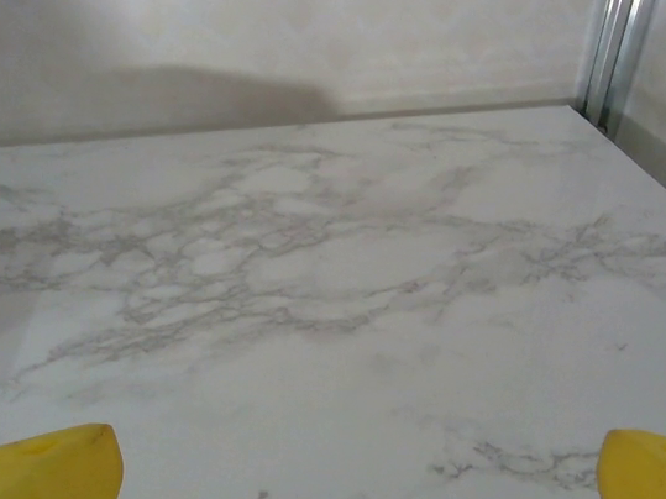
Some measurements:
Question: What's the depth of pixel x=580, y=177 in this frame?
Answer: 34.9 centimeters.

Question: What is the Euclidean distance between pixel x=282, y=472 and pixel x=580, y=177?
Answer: 29.4 centimeters.

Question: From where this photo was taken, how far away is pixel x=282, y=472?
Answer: 18.5 centimeters.

